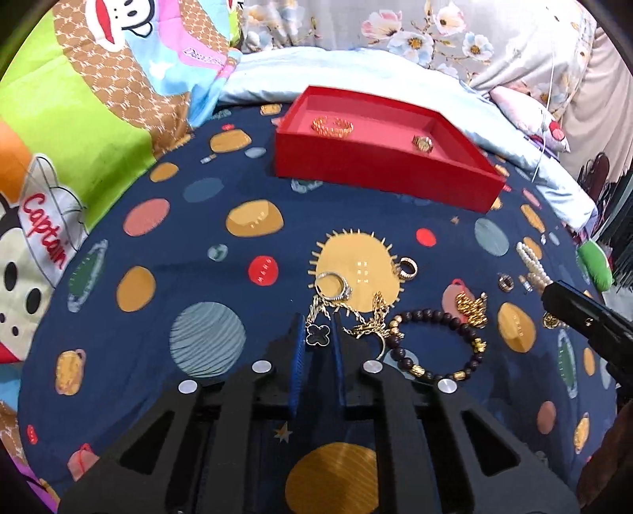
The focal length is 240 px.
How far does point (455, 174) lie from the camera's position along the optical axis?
0.650 feet

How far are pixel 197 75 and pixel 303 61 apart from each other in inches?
18.31

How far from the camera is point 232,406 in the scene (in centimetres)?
5.8

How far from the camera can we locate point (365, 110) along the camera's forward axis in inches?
14.22

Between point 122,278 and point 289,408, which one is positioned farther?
point 122,278

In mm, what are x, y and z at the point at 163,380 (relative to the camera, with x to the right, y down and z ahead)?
(-87, 71, 106)

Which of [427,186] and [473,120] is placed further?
[473,120]

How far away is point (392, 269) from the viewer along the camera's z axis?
172mm

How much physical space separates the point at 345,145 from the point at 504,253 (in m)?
0.192

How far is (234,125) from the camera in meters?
0.315

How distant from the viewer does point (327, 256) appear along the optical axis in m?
0.171

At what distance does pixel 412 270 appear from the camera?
0.174 meters

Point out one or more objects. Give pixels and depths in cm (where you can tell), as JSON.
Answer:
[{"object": "gold ring", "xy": [408, 270]}, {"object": "small gold watch", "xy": [422, 143], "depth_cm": 30.0}, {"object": "gold chain", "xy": [340, 305]}, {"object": "red tray", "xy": [376, 178], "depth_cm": 21.6}, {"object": "small ring", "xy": [505, 282]}, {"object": "gold bracelet", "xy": [332, 132]}]

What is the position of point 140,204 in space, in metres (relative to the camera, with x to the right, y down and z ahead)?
(-0.177, -0.053, 0.194)

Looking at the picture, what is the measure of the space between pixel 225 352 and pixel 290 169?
16.8 centimetres

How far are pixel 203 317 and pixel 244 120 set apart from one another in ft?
1.066

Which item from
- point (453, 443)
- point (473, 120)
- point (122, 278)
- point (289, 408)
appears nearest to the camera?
point (453, 443)

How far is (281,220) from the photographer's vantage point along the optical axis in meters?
0.191
